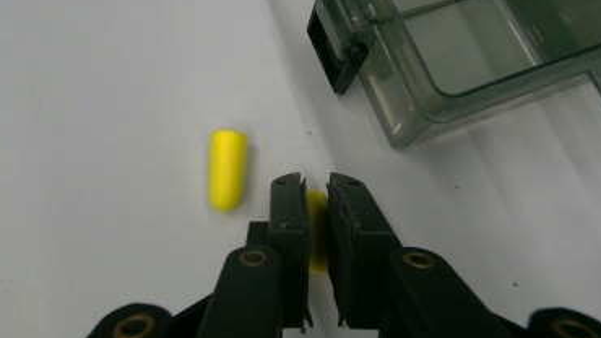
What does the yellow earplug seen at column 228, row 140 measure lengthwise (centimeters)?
2.5 cm.
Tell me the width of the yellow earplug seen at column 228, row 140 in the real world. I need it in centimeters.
1.0 cm.
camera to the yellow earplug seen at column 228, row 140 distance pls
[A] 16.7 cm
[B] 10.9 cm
[B]
